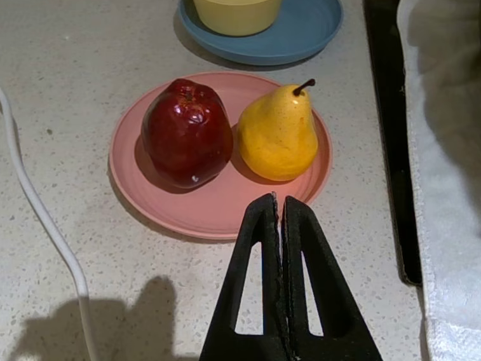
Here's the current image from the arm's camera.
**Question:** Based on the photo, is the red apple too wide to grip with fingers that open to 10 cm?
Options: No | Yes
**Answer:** No

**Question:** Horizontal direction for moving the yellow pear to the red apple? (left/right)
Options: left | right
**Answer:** left

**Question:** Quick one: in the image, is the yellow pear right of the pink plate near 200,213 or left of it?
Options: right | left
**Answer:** right

